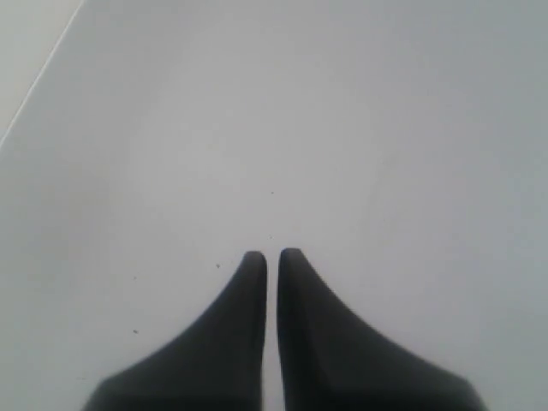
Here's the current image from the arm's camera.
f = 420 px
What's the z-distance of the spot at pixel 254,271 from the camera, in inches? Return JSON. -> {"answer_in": 4.1}
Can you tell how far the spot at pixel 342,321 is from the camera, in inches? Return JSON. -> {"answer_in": 3.1}
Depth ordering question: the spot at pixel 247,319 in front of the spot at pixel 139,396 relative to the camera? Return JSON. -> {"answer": false}
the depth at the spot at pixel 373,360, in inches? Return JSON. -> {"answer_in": 2.5}
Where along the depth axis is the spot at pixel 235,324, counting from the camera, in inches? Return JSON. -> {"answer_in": 3.0}
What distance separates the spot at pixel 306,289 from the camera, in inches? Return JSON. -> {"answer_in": 3.6}
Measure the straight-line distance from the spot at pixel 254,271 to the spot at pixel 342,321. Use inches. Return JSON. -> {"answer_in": 1.2}
